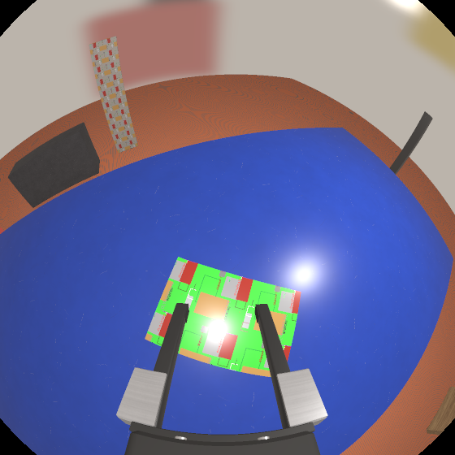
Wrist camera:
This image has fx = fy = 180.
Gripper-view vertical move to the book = down
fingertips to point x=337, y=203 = right by 291 millimeters / up by 71 millimeters / forward by 272 millimeters
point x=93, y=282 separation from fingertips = 266 millimeters
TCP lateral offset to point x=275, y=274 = right by 92 millimeters
